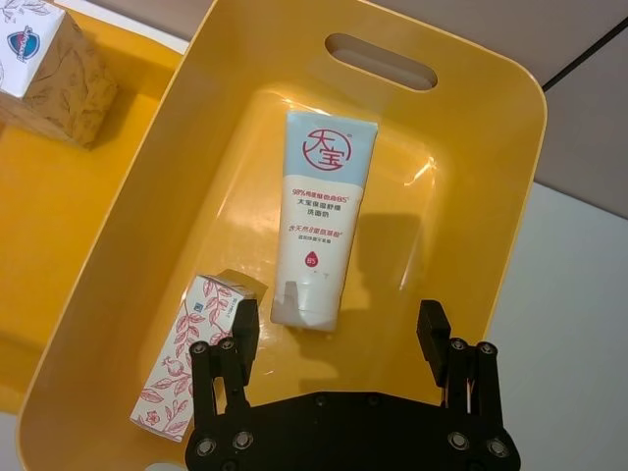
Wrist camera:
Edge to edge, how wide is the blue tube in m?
Side to side, the width of the blue tube is about 0.050 m.

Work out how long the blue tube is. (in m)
The physical length of the blue tube comes to roughly 0.142 m.

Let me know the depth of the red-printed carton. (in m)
The red-printed carton has a depth from the camera of 0.230 m.

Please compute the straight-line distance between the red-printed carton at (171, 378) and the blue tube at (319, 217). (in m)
The estimated distance from the blue tube to the red-printed carton is 0.135 m.

